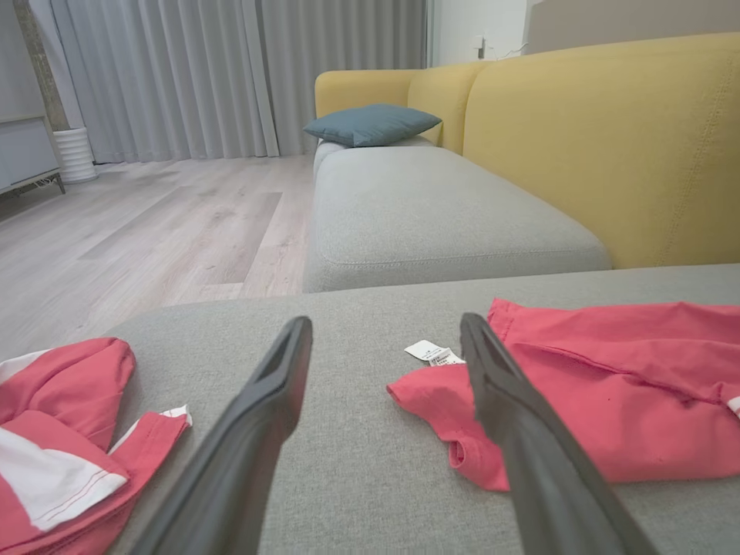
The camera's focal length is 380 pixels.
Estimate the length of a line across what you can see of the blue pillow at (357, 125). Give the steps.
Real size: about 65.2 cm
Edge pixels: (304, 128), (440, 122)
Size in pixels = sqrt((440 - 304)^2 + (128 - 122)^2) = 136 px
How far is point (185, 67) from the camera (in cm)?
314.5
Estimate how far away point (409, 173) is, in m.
1.061
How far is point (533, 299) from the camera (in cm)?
42.3
